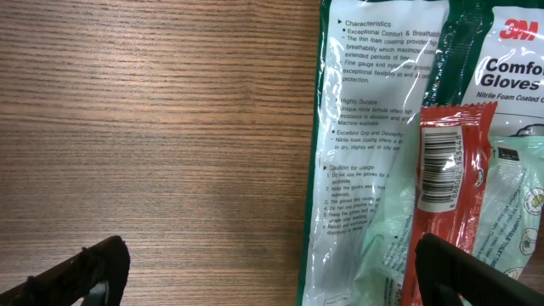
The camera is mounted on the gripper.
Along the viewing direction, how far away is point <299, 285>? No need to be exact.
164 millimeters
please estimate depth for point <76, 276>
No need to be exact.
67 millimeters
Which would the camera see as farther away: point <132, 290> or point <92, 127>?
point <132, 290>
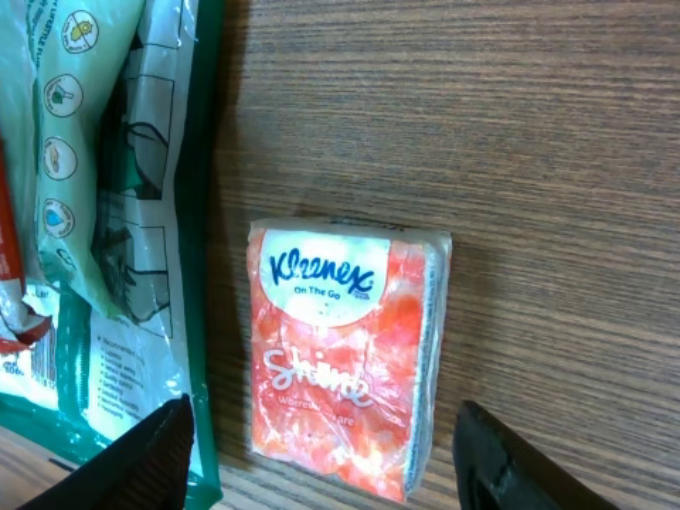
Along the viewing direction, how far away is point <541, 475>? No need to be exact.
65 millimeters
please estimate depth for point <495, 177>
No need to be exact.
125 millimeters
